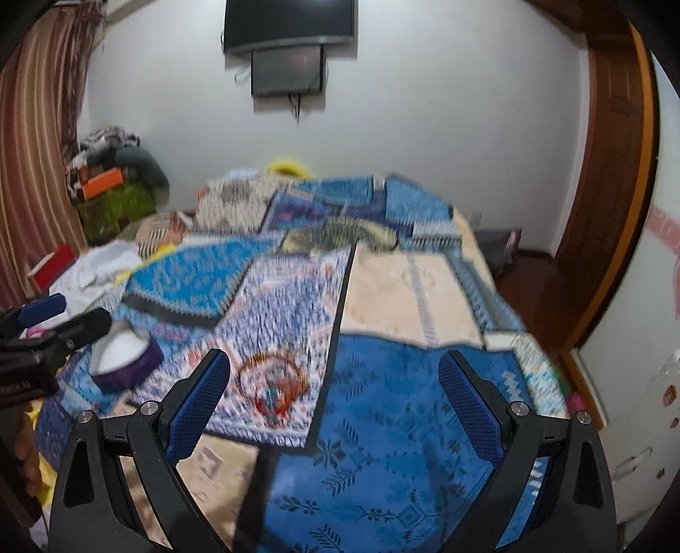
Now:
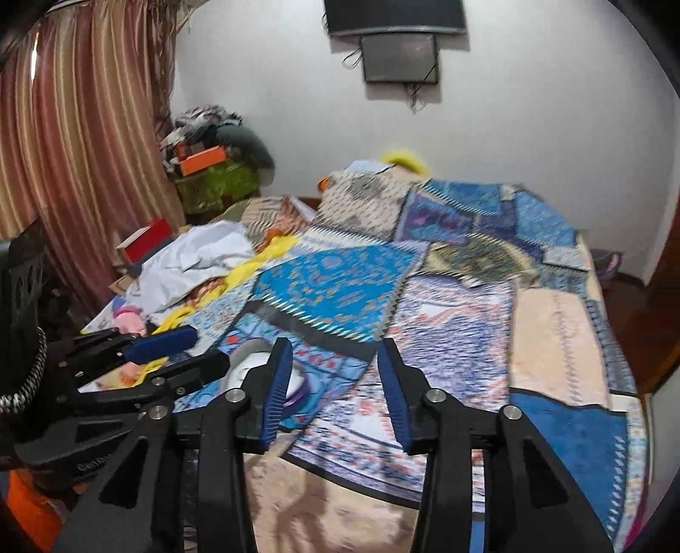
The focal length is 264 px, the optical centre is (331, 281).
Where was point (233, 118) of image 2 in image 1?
[131, 140]
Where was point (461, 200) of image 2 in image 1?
[331, 194]
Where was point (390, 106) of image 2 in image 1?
[275, 118]
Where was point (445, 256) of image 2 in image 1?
[299, 239]
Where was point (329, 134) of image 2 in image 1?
[218, 150]
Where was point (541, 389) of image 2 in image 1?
[383, 332]
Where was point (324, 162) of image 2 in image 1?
[214, 178]
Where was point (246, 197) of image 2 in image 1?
[140, 217]
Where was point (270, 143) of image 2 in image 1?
[165, 163]
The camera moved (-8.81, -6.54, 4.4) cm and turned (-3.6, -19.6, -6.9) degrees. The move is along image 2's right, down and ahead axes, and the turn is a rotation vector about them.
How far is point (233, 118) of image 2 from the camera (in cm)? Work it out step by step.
In image 1: (131, 140)
Lens distortion: too large to triangulate
Estimated depth ≈ 141.1 cm
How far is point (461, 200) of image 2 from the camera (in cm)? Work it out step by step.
In image 1: (331, 194)
Lens distortion: too large to triangulate
Estimated depth ≈ 69.3 cm
